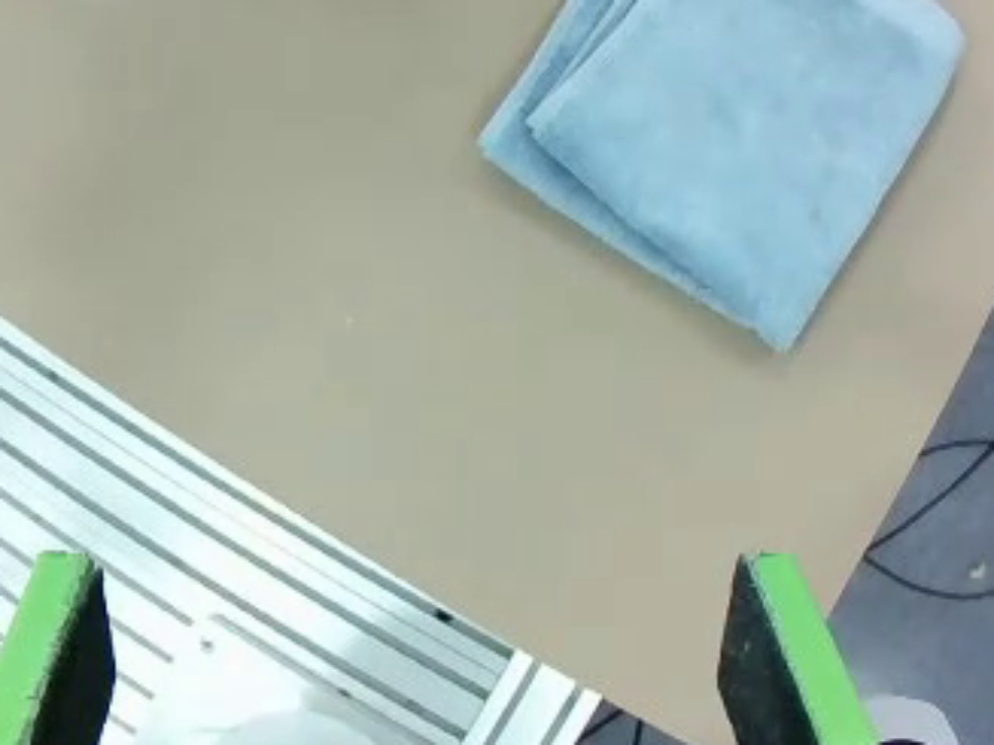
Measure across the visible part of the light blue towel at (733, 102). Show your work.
Physical size ≈ 17.9 cm
Opposite edges: (567, 1), (884, 194)
Size in pixels = √((884 − 567)² + (194 − 1)²) = 371 px
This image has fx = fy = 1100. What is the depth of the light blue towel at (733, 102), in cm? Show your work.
Distance from the camera = focal length × physical size ÷ size in pixels = 1100 × 17.9 ÷ 371 = 53.1 cm
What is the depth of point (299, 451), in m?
0.534
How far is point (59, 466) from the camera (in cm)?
70.2
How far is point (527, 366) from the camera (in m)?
0.521
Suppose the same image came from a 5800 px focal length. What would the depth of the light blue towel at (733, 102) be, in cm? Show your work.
Distance from the camera = focal length × physical size ÷ size in pixels = 5800 × 17.9 ÷ 371 = 279.8 cm
